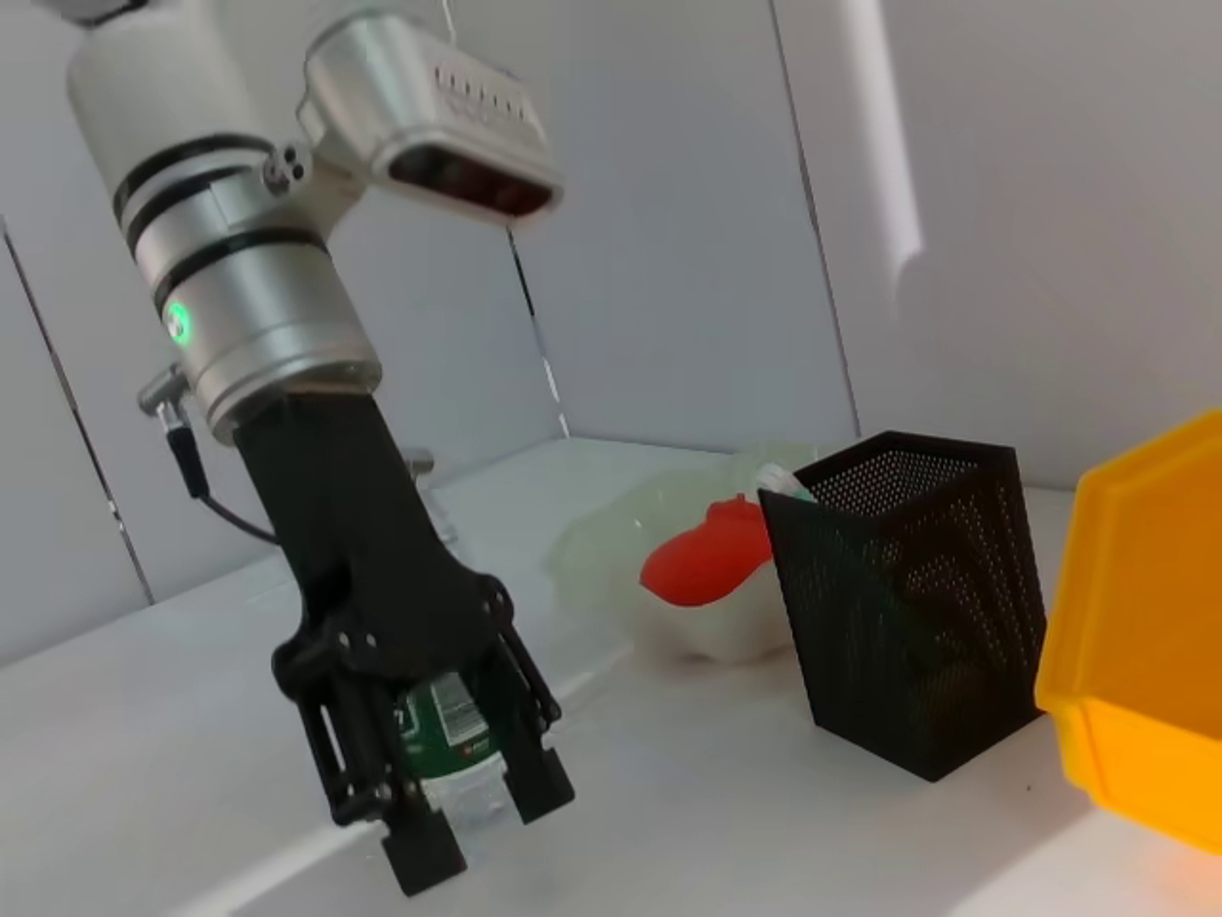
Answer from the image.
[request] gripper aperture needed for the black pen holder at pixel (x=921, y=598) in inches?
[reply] I'd estimate 3.8 inches.
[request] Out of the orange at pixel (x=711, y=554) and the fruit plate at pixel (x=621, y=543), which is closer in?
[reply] That's the orange.
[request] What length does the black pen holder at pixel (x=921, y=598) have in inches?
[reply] It comes to about 5.4 inches.
